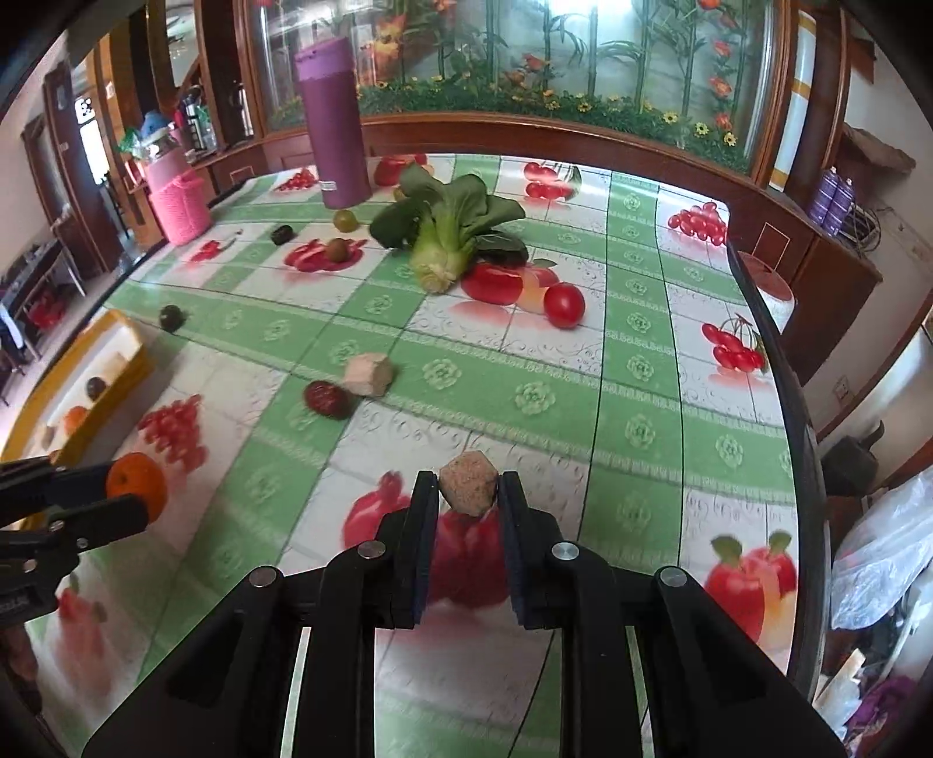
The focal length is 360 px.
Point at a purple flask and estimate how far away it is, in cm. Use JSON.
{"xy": [338, 137], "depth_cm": 31.2}
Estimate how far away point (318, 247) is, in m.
0.322
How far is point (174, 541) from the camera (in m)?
0.145
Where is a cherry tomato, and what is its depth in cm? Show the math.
Location: (565, 306)
Edges: (543, 305), (585, 305)
Size in the image = 585 - 543 = 42 px
Physical size: about 2.8 cm
Distance from the camera = focal length * physical size / size in the image = 360 * 2.8 / 42 = 24.0 cm
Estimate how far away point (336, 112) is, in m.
0.286
